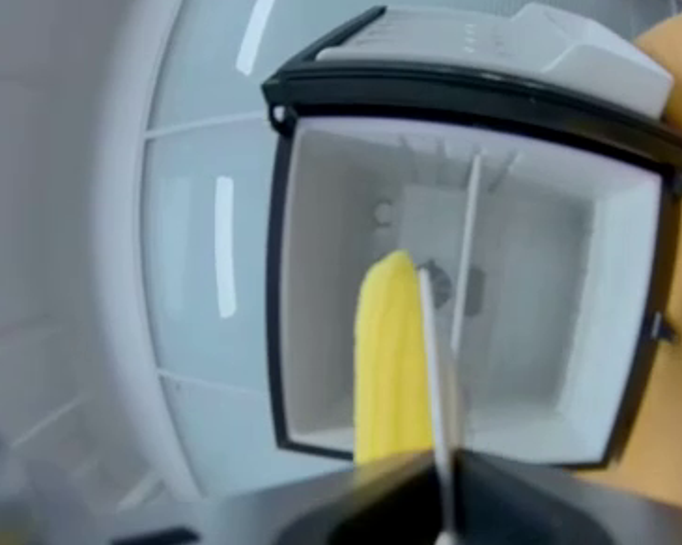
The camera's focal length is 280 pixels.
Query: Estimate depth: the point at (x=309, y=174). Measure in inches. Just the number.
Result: 13.0
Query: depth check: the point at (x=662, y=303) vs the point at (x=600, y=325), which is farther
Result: point at (x=600, y=325)
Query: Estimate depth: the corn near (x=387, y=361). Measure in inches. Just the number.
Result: 5.1
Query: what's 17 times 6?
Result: 102
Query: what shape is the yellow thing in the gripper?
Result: long with a rounded tip
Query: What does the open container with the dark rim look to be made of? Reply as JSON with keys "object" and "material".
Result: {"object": "open container", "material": "plastic"}
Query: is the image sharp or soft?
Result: It's fairly soft and blurry, especially around the edges.
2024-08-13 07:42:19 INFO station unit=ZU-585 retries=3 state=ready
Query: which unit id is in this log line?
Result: The unit id is ZU-585.
